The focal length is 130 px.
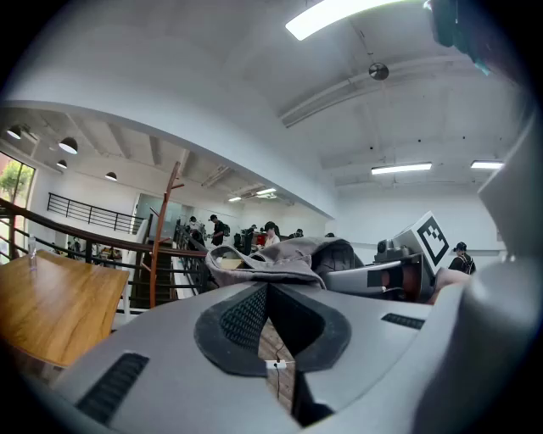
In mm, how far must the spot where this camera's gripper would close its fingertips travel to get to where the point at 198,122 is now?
1620

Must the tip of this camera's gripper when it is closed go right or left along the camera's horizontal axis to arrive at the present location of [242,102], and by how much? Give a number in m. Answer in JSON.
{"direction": "left", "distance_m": 0.388}

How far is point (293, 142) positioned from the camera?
2.097m

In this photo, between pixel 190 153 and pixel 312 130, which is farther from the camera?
pixel 190 153

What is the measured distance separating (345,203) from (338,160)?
1.315m

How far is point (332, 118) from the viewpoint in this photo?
166.5cm

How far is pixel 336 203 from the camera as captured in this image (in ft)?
11.055

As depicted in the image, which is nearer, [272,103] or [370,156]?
[272,103]

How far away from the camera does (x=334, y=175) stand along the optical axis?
9.889ft

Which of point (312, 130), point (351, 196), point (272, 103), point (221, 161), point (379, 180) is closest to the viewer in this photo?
point (221, 161)

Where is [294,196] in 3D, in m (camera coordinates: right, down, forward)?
(0.426, -0.369, 2.151)

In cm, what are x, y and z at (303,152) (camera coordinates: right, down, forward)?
(64.8, -127.6, 228.5)

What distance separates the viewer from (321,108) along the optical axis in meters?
1.461

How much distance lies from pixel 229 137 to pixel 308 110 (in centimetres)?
132.3

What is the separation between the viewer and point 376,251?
103.43 inches

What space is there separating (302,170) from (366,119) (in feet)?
4.692

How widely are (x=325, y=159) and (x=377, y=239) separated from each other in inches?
92.37

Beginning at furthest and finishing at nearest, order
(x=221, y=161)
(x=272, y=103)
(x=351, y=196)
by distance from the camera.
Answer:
(x=351, y=196) > (x=272, y=103) > (x=221, y=161)

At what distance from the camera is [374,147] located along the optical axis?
75.33 inches

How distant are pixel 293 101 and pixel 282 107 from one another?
222mm

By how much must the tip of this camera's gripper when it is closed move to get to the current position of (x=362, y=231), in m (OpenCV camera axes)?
(2.391, 0.315, 2.773)

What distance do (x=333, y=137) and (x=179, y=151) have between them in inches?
175.15

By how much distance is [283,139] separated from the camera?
192.9 cm

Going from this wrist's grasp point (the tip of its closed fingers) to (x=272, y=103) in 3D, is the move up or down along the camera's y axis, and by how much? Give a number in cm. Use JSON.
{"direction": "up", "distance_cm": 189.0}

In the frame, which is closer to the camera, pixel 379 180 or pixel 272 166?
pixel 272 166

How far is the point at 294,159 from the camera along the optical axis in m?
2.115

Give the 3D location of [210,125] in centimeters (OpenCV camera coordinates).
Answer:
(-65.1, -102.5, 115.7)
